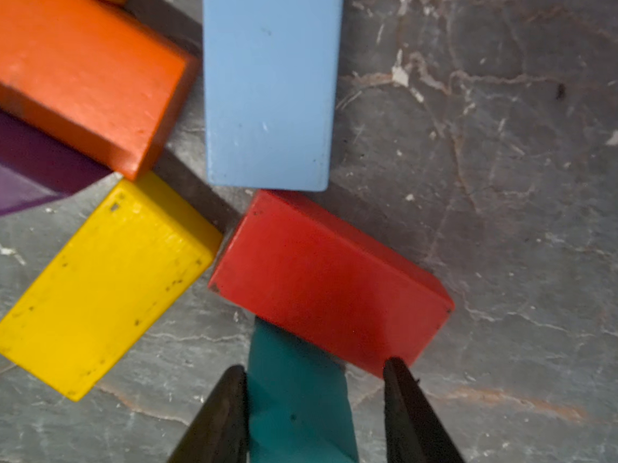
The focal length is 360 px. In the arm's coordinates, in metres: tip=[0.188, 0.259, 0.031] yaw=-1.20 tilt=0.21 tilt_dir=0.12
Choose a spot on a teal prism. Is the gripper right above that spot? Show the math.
Teal prism: at (297, 425)
Going straight down, the gripper lands at: (316, 396)
Gap right in the picture: about -0.004 m
Gap up in the picture: about 0.003 m
Picture right, in the arm's axes = (cos(yaw), sin(yaw)) = (cos(-1.20), sin(-1.20)) = (0.362, -0.932)
Picture up, in the arm's axes = (-sin(yaw), cos(yaw)) = (0.932, 0.362)
Move = gap right * picture right + gap up * picture up = -0.004 * (0.362, -0.932) + 0.003 * (0.932, 0.362) = (0.001, 0.005) m
New position = tip + move = (0.188, 0.259) + (0.001, 0.005) = (0.189, 0.264) m
Length of the move = sqrt(0.001^2 + 0.005^2) = 0.005 m
Lined up (within 0.02 m)? 0.005 < 0.02, so yes
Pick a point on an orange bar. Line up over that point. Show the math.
Orange bar: at (18, 44)
Going straight down, the gripper lands at: (316, 396)
Gap right in the picture: about -0.061 m
Gap up in the picture: about 0.081 m
Picture right, in the arm's axes = (cos(yaw), sin(yaw)) = (cos(-1.20), sin(-1.20)) = (0.362, -0.932)
Picture up, in the arm's axes = (-sin(yaw), cos(yaw)) = (0.932, 0.362)
Move = gap right * picture right + gap up * picture up = -0.061 * (0.362, -0.932) + 0.081 * (0.932, 0.362) = (0.053, 0.086) m
New position = tip + move = (0.188, 0.259) + (0.053, 0.086) = (0.241, 0.345) m
Length of the move = sqrt(0.053^2 + 0.086^2) = 0.101 m
Lined up before the move (within 0.02 m)? 0.101 >= 0.02, so no
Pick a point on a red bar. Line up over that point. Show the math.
Red bar: at (325, 280)
Going straight down, the gripper lands at: (316, 396)
Gap right in the picture: about 0.002 m
Gap up in the picture: about 0.028 m
Picture right, in the arm's axes = (cos(yaw), sin(yaw)) = (cos(-1.20), sin(-1.20)) = (0.362, -0.932)
Picture up, in the arm's axes = (-sin(yaw), cos(yaw)) = (0.932, 0.362)
Move = gap right * picture right + gap up * picture up = 0.002 * (0.362, -0.932) + 0.028 * (0.932, 0.362) = (0.027, 0.008) m
New position = tip + move = (0.188, 0.259) + (0.027, 0.008) = (0.215, 0.267) m
Length of the move = sqrt(0.027^2 + 0.008^2) = 0.028 m
Lined up before the move (within 0.02 m)? 0.028 >= 0.02, so no
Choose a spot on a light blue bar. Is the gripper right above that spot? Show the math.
Light blue bar: at (273, 33)
Going straight down, the gripper lands at: (316, 396)
Gap right in the picture: about -0.010 m
Gap up in the picture: about 0.083 m
Picture right, in the arm's axes = (cos(yaw), sin(yaw)) = (cos(-1.20), sin(-1.20)) = (0.362, -0.932)
Picture up, in the arm's axes = (-sin(yaw), cos(yaw)) = (0.932, 0.362)
Move = gap right * picture right + gap up * picture up = -0.010 * (0.362, -0.932) + 0.083 * (0.932, 0.362) = (0.074, 0.039) m
New position = tip + move = (0.188, 0.259) + (0.074, 0.039) = (0.262, 0.298) m
Length of the move = sqrt(0.074^2 + 0.039^2) = 0.084 m
Lined up (within 0.02 m)? 0.084 >= 0.02, so no
